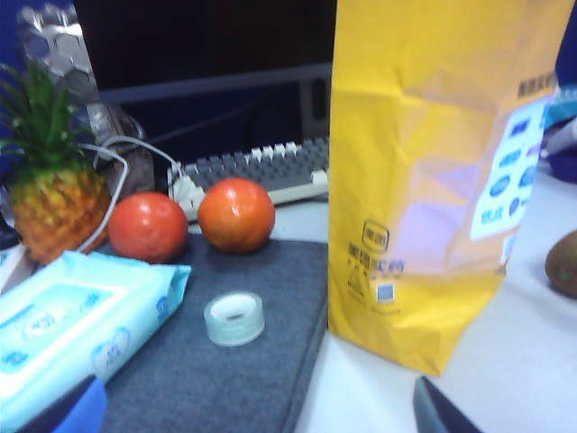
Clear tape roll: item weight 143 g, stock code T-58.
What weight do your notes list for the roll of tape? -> 143 g
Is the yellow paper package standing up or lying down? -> Standing upright
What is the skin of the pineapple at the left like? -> It is bumpy and segmented, in orange and yellow tones with darker patches.
Estimate depth: pixel (x=234, y=207). Reply in plain English. -> 400mm from the camera.
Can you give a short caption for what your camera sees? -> A cluttered desk holds a yellow paper bag, a pack of wipes, a roll of tape, a pineapple and two round red fruits in front of a keyboard and monitor.
Depth to the bag at (x=433, y=171), please. Reply in plain English. -> Roughly 229mm.
